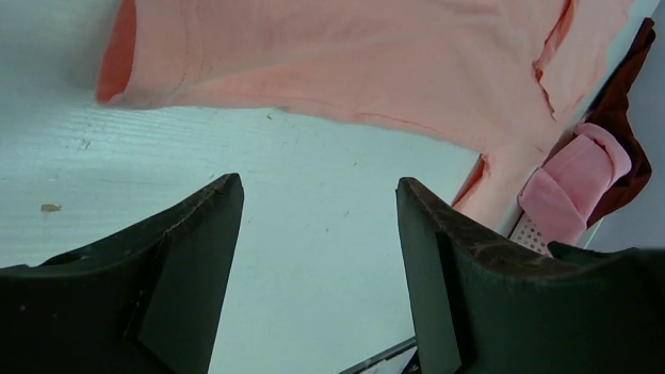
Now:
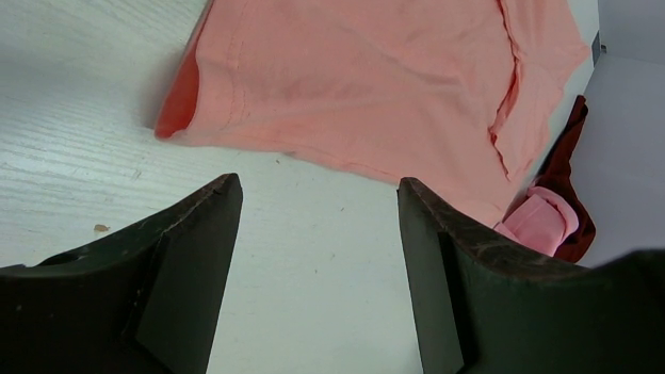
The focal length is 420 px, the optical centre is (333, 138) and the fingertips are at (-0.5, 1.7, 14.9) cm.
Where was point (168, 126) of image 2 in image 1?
[110, 87]
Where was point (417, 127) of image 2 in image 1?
[444, 67]
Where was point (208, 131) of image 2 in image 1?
[159, 91]
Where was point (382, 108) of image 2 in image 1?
[398, 47]
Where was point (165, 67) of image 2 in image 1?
[99, 11]
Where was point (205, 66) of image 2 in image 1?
[145, 9]
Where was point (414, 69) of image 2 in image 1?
out of view
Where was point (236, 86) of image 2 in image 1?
[191, 33]
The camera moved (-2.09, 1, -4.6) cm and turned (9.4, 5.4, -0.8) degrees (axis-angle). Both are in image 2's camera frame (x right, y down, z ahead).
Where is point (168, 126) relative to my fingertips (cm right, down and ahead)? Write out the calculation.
Match in image 1: (110, 87)
Lens distortion: small
With the camera's turn undone = (110, 87) rotated by (-9.4, -5.4, 0.8) degrees = (59, 152)
Parallax in x = 59 - 168 = -109 px
Pixels from centre = 59 - 333 = -274 px
Depth = (focal length × move right - pixels from centre × move ahead) / parallax = (420 × (-2.09) - (-274) × (-4.6)) / (-109) = (-877.8 - 1260.4) / (-109) = -2138.2 / (-109) = 19.6 cm
Right of the camera = (x - centre x) × depth / focal length = (168 - 333) × 19.6 / 420 = -7.7 cm
Down from the camera = (y - centre y) × depth / focal length = (126 - 138) × 19.6 / 420 = -0.6 cm
From the fingertips = (right, down, depth) - fingertips = (-7.7, -0.6, 19.6) - (-0.5, 1.7, 14.9) = (-7.2, -2.3, 4.7) cm
Between the fingers? no
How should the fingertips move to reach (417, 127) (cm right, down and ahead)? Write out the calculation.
Match in image 1: (444, 67)
Lens distortion: small
With the camera's turn undone = (444, 67) rotated by (-9.4, -5.4, 0.8) degrees = (402, 139)
Parallax in x = 402 - 417 = -15 px
Pixels from centre = 402 - 333 = 69 px
Depth = (focal length × move right - pixels from centre × move ahead) / parallax = (420 × (-2.09) - 69 × (-4.6)) / (-15) = (-877.8 - (-317.4)) / (-15) = -560.4 / (-15) = 37.4 cm
Right of the camera = (x - centre x) × depth / focal length = (417 - 333) × 37.4 / 420 = 7.5 cm
Down from the camera = (y - centre y) × depth / focal length = (127 - 138) × 37.4 / 420 = -1.0 cm
From the fingertips = (right, down, depth) - fingertips = (7.5, -1.0, 37.4) - (-0.5, 1.7, 14.9) = (8.0, -2.7, 22.5) cm
Between the fingers? no
